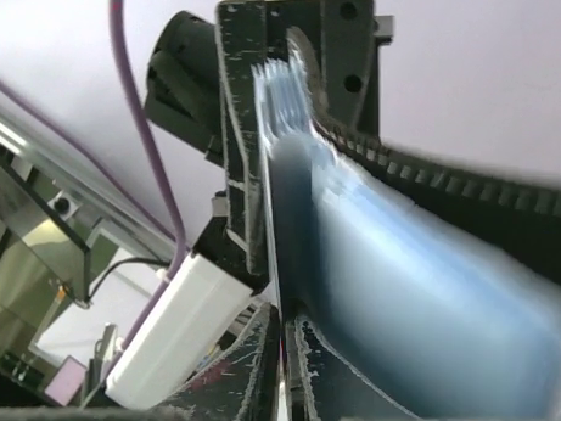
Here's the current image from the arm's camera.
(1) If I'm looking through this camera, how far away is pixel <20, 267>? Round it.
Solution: 443 cm
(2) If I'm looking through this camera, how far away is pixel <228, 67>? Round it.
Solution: 22 cm
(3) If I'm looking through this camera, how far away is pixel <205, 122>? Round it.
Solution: 32 cm
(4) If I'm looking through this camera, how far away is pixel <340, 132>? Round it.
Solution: 11 cm
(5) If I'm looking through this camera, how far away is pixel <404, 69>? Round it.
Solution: 61 cm
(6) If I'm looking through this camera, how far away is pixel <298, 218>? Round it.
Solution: 12 cm
